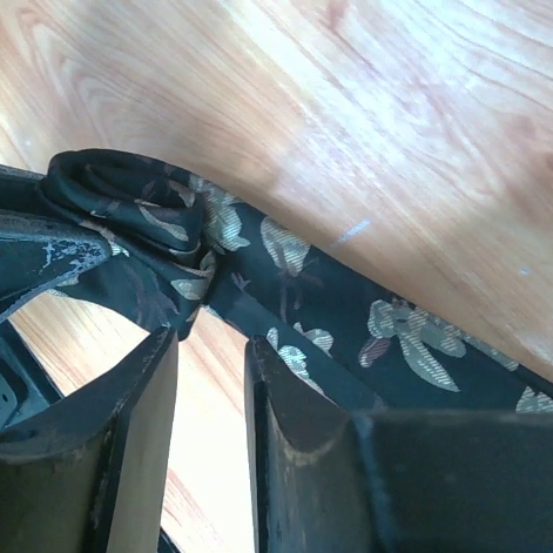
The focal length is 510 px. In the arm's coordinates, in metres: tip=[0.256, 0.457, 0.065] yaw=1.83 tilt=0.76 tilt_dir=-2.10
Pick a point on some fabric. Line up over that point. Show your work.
Fabric: pixel (207, 257)
Spot straight below the gripper: (267, 301)
Error right in the picture ~ -0.019 m
Error up in the picture ~ 0.014 m
Picture right, in the arm's axes = (cos(yaw), sin(yaw)) = (cos(1.83), sin(1.83)) = (-0.256, 0.967)
Picture up, in the arm's axes = (-sin(yaw), cos(yaw)) = (-0.967, -0.256)
Move = error right * picture right + error up * picture up = -0.019 * (-0.256, 0.967) + 0.014 * (-0.967, -0.256) = (-0.009, -0.022) m
Goal = tip + move = (0.256, 0.457) + (-0.009, -0.022) = (0.247, 0.435) m
Distance to move = sqrt((-0.009)**2 + (-0.022)**2) = 0.024 m
Lined up before the move (within 0.02 m)? 0.024 >= 0.02, so no
